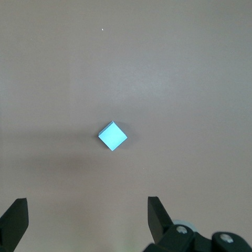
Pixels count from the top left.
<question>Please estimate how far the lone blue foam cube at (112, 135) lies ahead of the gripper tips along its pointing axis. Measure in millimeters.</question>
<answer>About 428 mm</answer>
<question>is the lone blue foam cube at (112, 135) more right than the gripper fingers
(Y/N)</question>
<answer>Y</answer>
